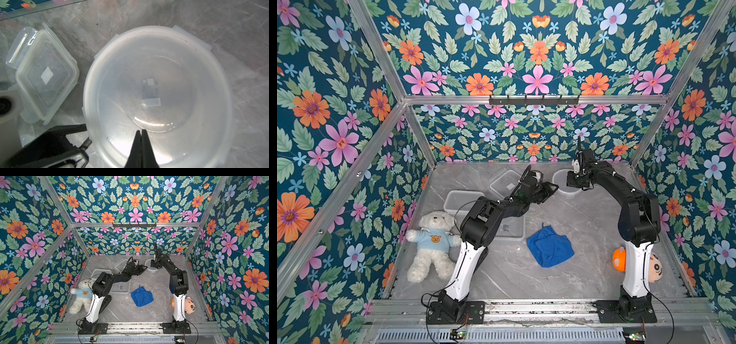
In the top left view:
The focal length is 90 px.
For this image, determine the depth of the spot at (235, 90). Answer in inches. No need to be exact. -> Approx. 6 in.
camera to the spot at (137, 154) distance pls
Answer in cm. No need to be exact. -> Approx. 7 cm.
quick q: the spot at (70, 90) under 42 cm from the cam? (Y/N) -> Y.
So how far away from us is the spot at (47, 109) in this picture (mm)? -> Approx. 255 mm.
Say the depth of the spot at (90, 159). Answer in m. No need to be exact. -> Approx. 0.22 m.
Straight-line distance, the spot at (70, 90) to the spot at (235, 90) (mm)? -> Approx. 334 mm.
